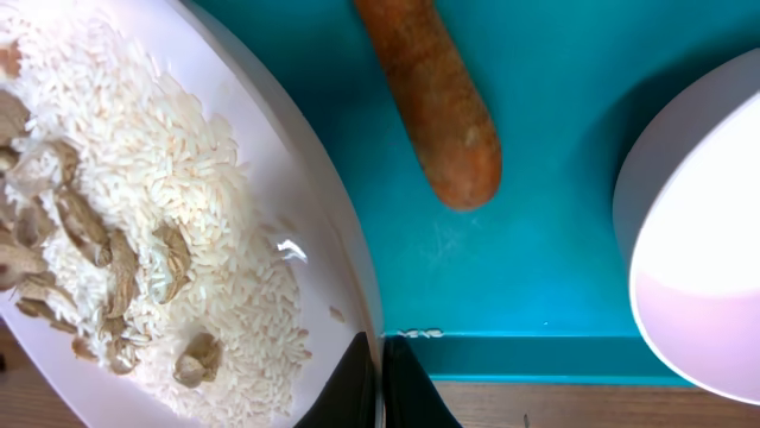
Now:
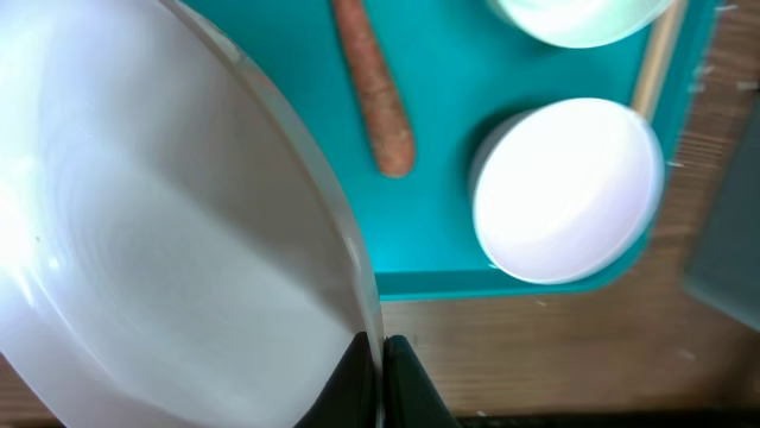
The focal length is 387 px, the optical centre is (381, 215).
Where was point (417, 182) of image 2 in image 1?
[515, 205]
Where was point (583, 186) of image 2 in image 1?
out of view
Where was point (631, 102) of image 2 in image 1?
out of view
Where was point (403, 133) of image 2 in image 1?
[470, 134]
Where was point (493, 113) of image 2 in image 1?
[670, 61]
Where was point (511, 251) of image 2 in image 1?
[713, 326]
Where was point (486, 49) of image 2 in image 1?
out of view
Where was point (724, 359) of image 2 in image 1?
out of view
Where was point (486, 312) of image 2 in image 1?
[655, 397]
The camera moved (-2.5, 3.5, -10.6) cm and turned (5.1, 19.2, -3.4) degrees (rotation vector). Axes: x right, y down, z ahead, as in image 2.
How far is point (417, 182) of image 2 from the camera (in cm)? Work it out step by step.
Same point in image 1: (515, 205)
Lens distortion: small
With the camera's turn undone = (515, 205) rotated by (-5.1, -19.2, 3.4) degrees = (380, 243)
Disparity in y = 243 - 182 = 61 px
Pixels from centre = 243 - 215 = 28 px
Depth = (focal length · move down - pixels from centre · move ahead) / disparity = (387 · 3.5 - 28 · (-10.6)) / 61 = (1354.5 - (-296.8)) / 61 = 1651.3 / 61 = 27.1 cm
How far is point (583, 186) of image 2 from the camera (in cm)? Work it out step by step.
Same point in image 1: out of view, so can't triangulate
Estimated depth ≈ 27.9 cm
